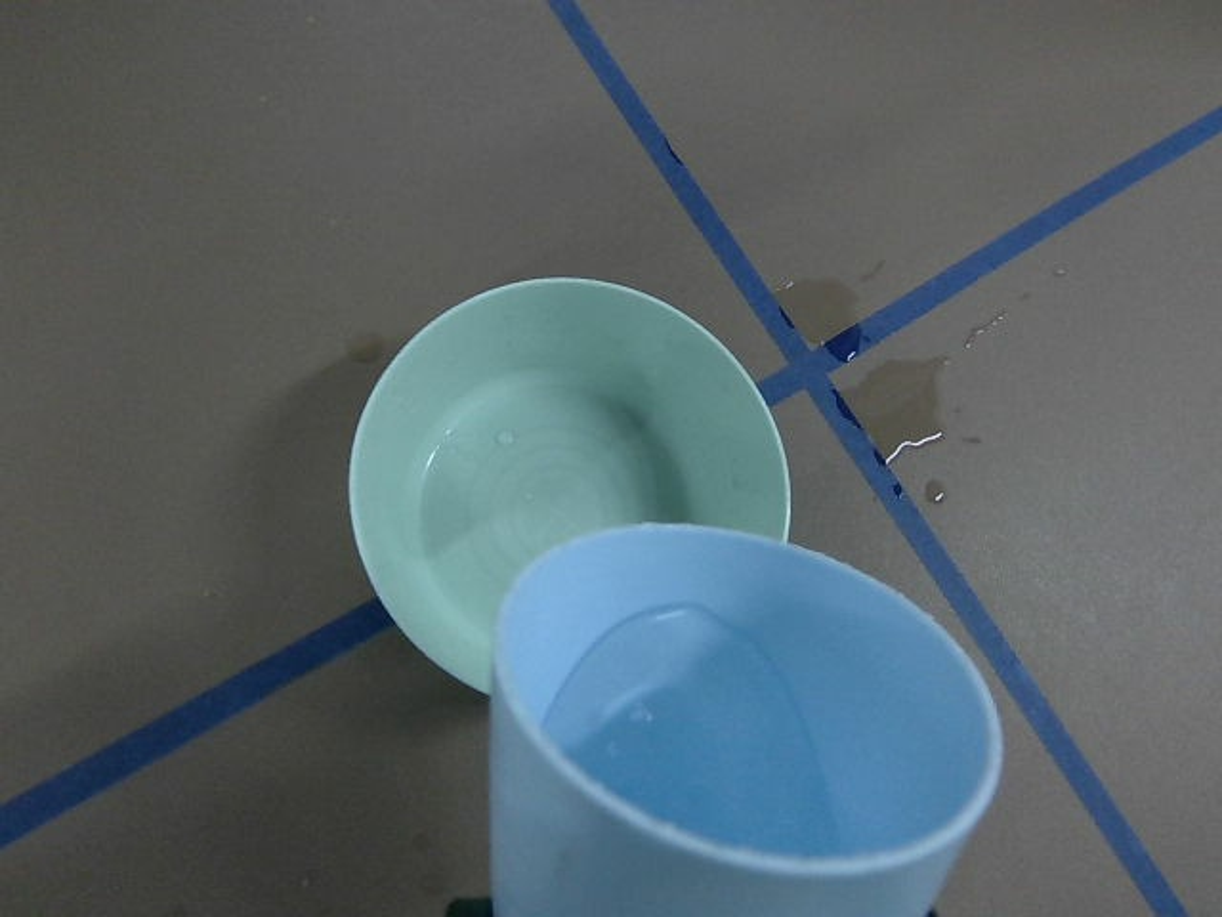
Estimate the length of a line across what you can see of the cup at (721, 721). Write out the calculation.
Real span ≈ 7.2 cm
Edge pixels: (493, 721), (997, 721)
Apparent span = 997 − 493 = 504 px
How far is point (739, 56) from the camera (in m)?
0.34
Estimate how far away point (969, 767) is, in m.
0.13
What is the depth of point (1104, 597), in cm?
30.9
